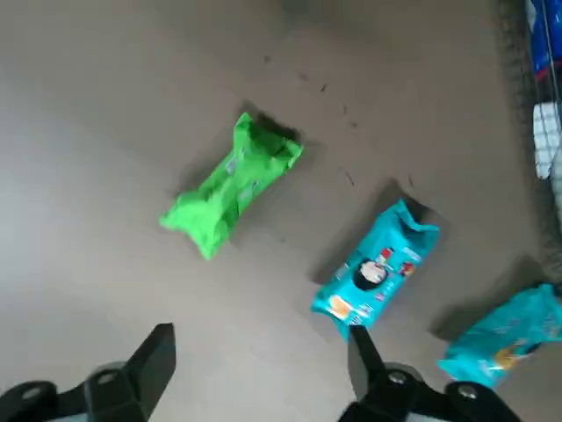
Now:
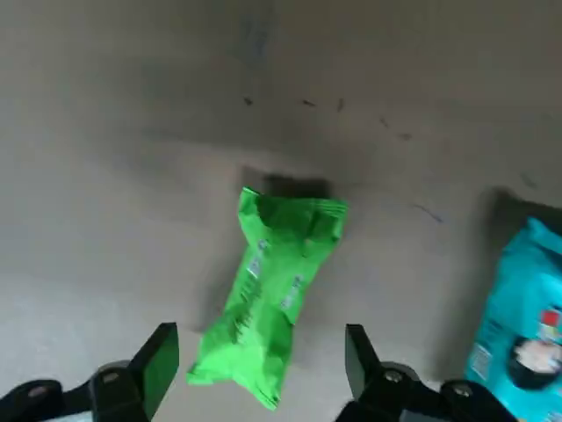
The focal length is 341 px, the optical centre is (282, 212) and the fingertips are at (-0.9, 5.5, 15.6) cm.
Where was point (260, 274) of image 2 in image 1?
[236, 167]
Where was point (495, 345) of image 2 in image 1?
[353, 262]
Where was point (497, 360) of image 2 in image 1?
[350, 270]
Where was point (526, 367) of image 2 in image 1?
[363, 276]
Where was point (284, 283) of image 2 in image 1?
[249, 178]
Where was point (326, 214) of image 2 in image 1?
[288, 149]
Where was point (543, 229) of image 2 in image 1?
[403, 206]
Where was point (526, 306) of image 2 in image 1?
[376, 243]
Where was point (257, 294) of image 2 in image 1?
[231, 174]
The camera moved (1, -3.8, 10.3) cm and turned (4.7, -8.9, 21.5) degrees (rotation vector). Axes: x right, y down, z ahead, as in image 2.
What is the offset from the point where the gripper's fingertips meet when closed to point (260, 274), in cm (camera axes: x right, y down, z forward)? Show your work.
Match in image 1: (236, 167)
Lens distortion: small
Corrected for the turn = (236, 167) rotated by (-4.7, 8.9, -21.5) degrees = (280, 205)
Shift in y = 205 - 274 = -69 px
Pixels from centre = 205 - 212 = -7 px
Depth = (focal length × move down - pixels from centre × move ahead) / shift = (341 × (-3.8) - (-7) × 10.3) / (-69) = (-1295.8 - (-72.1)) / (-69) = -1223.7 / (-69) = 17.7 cm
Right of the camera = (x - centre x) × depth / focal length = (260 - 282) × 17.7 / 341 = -1.1 cm
Down from the camera = (y - centre y) × depth / focal length = (274 - 212) × 17.7 / 341 = 3.2 cm
From the fingertips = (right, down, depth) - fingertips = (-1.1, 3.2, 17.7) - (-0.9, 5.5, 15.6) = (-0.2, -2.3, 2.1) cm
Would the fingertips close on that exact spot? no
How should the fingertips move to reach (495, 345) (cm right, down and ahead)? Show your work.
Match in image 1: (353, 262)
Lens distortion: small
Corrected for the turn = (353, 262) rotated by (-4.7, 8.9, -21.5) degrees = (431, 252)
Shift in y = 252 - 345 = -93 px
Pixels from centre = 252 - 212 = 40 px
Depth = (focal length × move down - pixels from centre × move ahead) / shift = (341 × (-3.8) - 40 × 10.3) / (-93) = (-1295.8 - 412) / (-93) = -1707.8 / (-93) = 18.4 cm
Right of the camera ≈ 11.7 cm
Down from the camera ≈ 7.2 cm
From the fingertips = (right, down, depth) - fingertips = (11.7, 7.2, 18.4) - (-0.9, 5.5, 15.6) = (12.6, 1.7, 2.8) cm
Would the fingertips close on that exact spot? no
